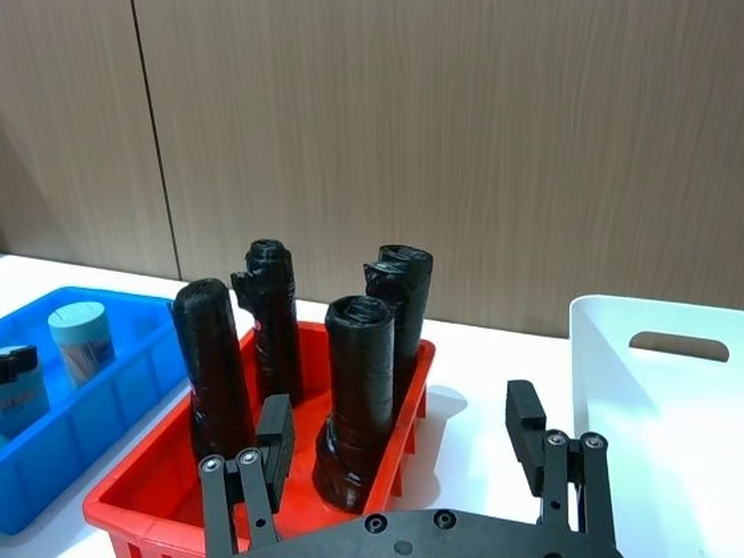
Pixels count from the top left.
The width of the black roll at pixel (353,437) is 4.0 cm.
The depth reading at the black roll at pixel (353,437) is 36.3 cm.
